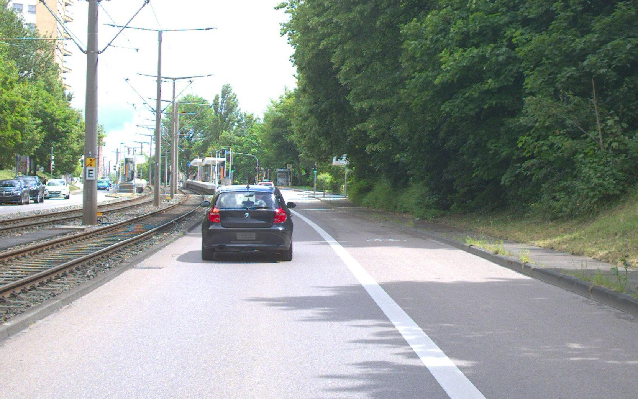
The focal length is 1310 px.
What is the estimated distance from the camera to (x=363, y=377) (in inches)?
406

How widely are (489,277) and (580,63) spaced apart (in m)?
12.8

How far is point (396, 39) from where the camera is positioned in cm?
4589

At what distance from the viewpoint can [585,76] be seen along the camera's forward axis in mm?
32282

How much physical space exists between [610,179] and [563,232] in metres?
1.70

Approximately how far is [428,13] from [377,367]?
117 ft

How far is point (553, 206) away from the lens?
110ft

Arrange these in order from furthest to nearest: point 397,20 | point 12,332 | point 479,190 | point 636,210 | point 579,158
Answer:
1. point 479,190
2. point 397,20
3. point 579,158
4. point 636,210
5. point 12,332

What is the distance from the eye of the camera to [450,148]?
4905 centimetres

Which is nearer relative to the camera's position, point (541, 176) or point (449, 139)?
point (541, 176)

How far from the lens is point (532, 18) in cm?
3611

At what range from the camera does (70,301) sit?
15423mm

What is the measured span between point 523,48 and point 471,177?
6.56 m

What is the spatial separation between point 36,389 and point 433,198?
131 ft

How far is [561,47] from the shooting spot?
110 feet

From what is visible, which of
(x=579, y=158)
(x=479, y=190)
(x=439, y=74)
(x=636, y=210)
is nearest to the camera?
(x=636, y=210)

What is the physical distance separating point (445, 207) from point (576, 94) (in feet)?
47.7

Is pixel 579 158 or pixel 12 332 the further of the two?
pixel 579 158

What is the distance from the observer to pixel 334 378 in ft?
33.9

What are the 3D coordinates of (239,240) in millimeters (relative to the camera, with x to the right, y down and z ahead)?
(-1420, 719, 23393)

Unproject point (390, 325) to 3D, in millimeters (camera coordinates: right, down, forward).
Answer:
(766, 1339, 14027)

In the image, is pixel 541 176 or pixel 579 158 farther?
pixel 541 176

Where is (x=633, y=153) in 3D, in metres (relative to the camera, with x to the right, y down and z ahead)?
(7.52, -1.08, 31.34)
